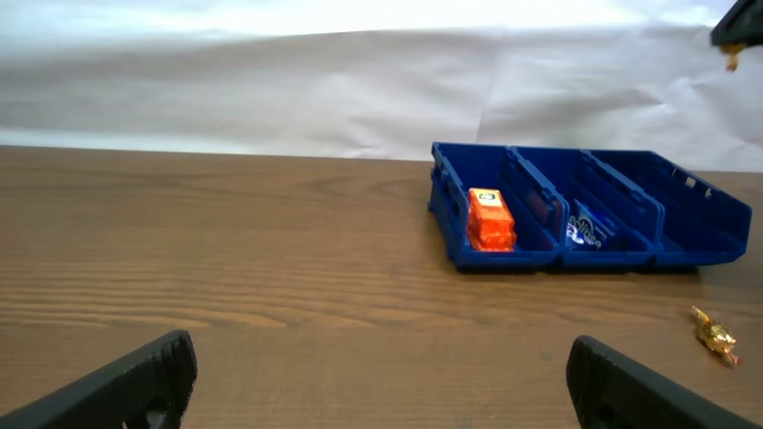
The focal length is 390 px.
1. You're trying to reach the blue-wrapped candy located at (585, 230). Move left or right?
Right for the blue-wrapped candy located at (585, 230).
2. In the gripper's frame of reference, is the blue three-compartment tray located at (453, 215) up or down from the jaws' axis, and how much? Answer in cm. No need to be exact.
It's 10cm down.
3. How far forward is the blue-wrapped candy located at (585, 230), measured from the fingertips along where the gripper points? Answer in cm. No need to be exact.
Roughly 31cm.
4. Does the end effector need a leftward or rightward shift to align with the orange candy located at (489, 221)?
It's right for the orange candy located at (489, 221).
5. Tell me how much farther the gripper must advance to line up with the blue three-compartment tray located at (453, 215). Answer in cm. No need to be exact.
It's 29cm.
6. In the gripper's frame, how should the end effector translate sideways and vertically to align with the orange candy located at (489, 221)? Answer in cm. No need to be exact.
Shift 10cm right and 11cm down.
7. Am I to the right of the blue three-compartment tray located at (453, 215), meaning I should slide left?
Nope.
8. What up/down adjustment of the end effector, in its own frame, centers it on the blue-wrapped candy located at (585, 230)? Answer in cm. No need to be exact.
Go 13cm down.
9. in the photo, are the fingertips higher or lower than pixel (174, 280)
In the photo, the fingertips appear lower than pixel (174, 280).
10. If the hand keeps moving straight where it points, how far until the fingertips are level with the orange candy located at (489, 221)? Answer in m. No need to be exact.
About 0.30m, forward only.
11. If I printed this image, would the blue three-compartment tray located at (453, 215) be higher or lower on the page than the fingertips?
The blue three-compartment tray located at (453, 215) is higher in the image.
